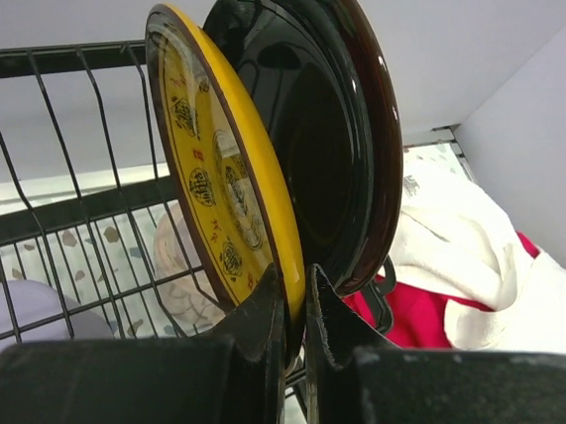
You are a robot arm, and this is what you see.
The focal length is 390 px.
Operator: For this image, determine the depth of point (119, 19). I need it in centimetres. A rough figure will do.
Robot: The camera is 31 centimetres from point (119, 19).
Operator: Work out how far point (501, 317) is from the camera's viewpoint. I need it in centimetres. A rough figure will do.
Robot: That's 36 centimetres.
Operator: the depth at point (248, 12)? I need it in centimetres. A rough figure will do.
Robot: Close to 17 centimetres.
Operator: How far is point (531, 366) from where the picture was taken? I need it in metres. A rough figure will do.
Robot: 0.03 metres.
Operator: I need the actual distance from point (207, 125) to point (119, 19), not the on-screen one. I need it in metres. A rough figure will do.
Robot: approx 0.18 metres
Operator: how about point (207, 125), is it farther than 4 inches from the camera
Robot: yep
